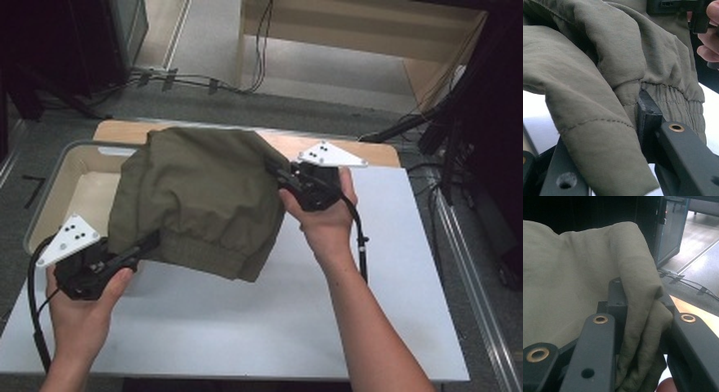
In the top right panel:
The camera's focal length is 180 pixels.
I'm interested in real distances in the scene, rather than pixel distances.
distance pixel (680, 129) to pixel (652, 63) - 7 centimetres
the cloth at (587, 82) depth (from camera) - 8 centimetres
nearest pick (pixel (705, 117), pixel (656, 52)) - Pixel (656, 52)
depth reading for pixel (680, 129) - 8 centimetres
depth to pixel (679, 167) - 6 centimetres
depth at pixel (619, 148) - 6 centimetres
